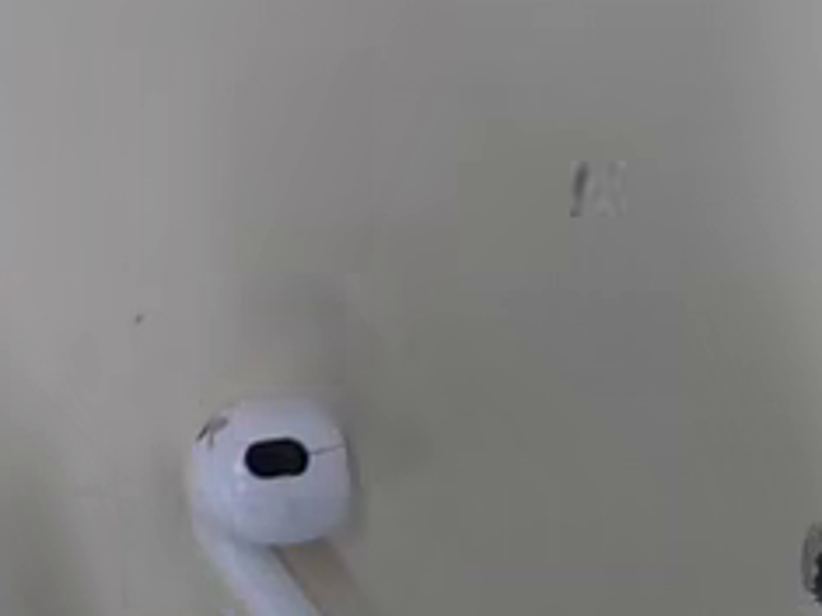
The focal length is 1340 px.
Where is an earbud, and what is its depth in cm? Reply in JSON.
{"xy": [271, 460], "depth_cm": 13.7}
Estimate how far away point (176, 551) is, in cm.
14.5
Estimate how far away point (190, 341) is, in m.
0.137
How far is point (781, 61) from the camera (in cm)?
13.2
